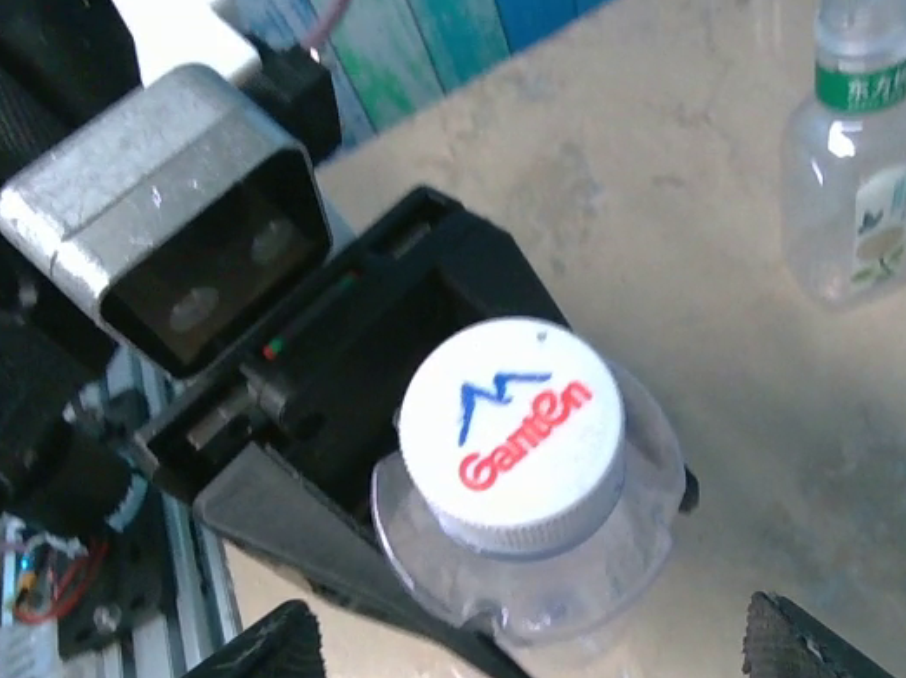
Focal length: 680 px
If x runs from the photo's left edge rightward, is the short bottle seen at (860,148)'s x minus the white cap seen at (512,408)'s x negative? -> no
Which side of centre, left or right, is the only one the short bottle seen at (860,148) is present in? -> right
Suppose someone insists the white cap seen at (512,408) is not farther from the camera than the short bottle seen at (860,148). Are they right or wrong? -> right
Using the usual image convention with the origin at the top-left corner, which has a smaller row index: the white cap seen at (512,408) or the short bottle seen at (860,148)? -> the short bottle
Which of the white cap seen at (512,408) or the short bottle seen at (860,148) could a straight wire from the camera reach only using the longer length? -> the short bottle
